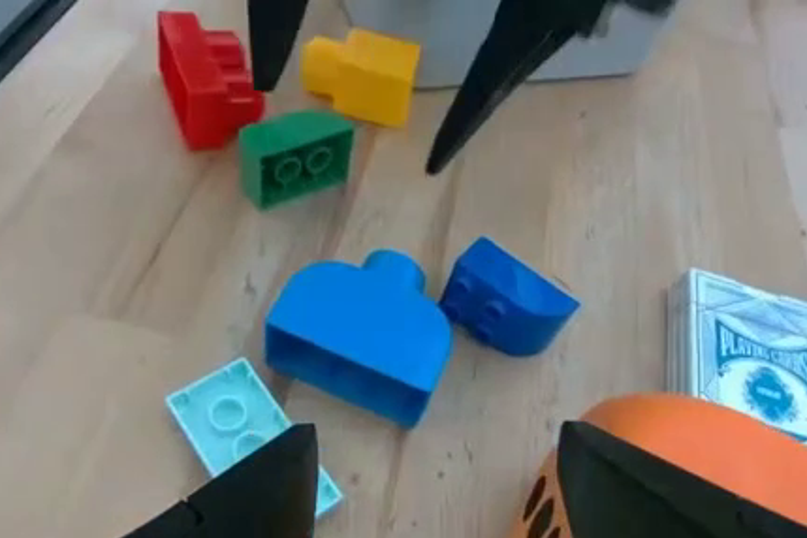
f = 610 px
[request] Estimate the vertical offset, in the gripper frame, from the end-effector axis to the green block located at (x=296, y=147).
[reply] The gripper's vertical error to the green block located at (x=296, y=147), expressed in its own frame, is 42 mm up.
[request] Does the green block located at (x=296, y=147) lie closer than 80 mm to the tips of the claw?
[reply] no
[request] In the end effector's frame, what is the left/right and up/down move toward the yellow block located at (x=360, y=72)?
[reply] To center the yellow block located at (x=360, y=72) on the tool axis, the gripper moves 19 mm to the left and 75 mm up.
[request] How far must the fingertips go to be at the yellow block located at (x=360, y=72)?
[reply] Distance from the claw tips to the yellow block located at (x=360, y=72) is estimated at 245 mm.
